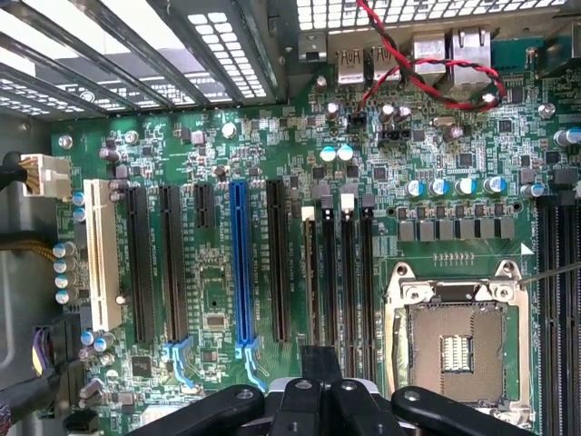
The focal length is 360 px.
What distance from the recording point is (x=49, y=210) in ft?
0.700

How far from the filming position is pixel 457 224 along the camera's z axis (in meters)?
0.192

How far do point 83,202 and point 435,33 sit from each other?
20.6cm

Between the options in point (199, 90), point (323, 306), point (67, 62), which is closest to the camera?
point (67, 62)

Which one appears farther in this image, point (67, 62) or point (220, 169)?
point (220, 169)

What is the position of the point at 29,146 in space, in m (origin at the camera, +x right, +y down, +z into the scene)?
(-0.153, -0.044, 0.207)

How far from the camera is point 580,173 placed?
0.615 feet

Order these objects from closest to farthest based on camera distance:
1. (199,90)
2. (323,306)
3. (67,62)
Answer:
(67,62) → (199,90) → (323,306)

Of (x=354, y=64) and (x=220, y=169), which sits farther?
(x=220, y=169)

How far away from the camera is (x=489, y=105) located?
0.182m

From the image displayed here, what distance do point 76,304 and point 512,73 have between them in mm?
282

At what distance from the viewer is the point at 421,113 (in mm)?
194

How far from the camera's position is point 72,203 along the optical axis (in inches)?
8.45

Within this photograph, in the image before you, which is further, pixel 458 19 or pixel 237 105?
pixel 237 105

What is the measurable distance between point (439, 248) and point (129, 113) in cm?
19.4

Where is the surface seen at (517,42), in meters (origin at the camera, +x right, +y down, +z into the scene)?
(0.114, -0.090, 0.177)

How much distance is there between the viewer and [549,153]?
0.188 m

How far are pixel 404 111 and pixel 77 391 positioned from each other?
0.804ft

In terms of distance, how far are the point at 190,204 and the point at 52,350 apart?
0.109m

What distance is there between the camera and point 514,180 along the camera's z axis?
0.191 m

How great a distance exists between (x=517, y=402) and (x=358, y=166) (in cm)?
15.7

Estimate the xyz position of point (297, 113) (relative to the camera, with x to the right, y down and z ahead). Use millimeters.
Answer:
(4, -61, 201)

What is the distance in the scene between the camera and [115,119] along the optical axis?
21.0 centimetres
